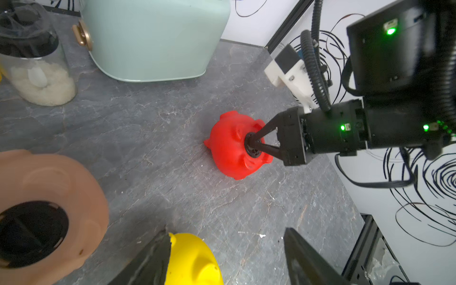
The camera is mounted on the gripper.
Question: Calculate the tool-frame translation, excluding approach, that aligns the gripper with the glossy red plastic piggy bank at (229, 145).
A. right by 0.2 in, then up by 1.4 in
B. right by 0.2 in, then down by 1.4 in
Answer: B

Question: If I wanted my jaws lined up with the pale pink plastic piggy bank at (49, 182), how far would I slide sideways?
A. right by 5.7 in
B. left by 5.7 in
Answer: B

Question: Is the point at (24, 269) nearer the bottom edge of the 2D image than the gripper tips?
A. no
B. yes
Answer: B

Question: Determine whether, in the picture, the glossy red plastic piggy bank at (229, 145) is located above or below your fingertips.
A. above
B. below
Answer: A

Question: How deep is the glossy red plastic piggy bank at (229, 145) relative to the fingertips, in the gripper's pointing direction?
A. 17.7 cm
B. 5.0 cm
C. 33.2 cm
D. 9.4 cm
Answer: A

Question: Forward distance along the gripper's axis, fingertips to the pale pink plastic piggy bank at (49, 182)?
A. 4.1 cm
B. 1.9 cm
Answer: A

